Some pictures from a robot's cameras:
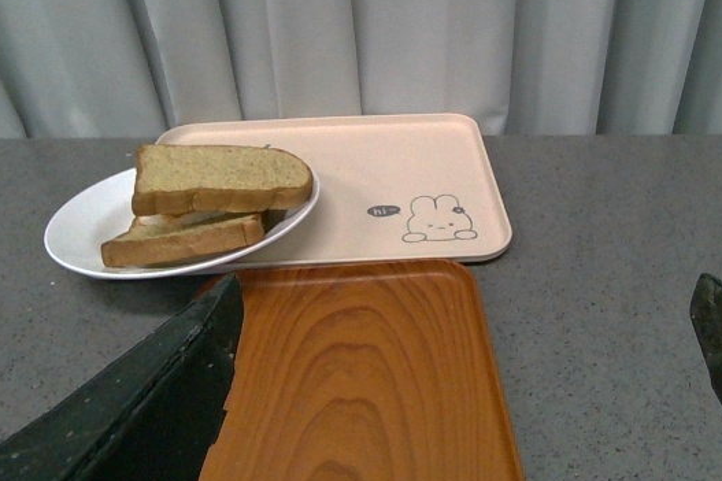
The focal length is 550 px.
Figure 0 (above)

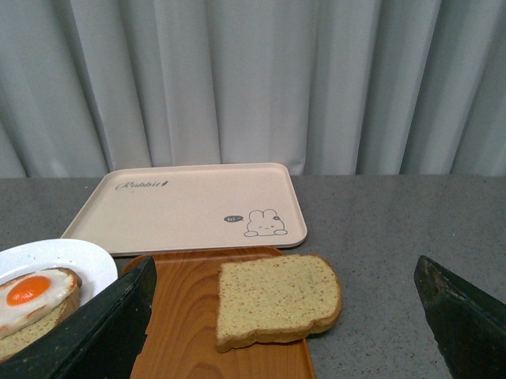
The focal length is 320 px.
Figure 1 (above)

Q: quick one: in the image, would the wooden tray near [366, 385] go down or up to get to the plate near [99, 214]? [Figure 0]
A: up
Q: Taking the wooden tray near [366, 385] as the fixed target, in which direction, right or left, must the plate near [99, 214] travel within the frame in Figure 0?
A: right
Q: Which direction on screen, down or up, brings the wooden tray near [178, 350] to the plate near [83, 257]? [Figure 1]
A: up
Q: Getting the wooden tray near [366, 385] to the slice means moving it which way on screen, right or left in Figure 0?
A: left
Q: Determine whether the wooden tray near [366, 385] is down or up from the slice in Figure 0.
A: down
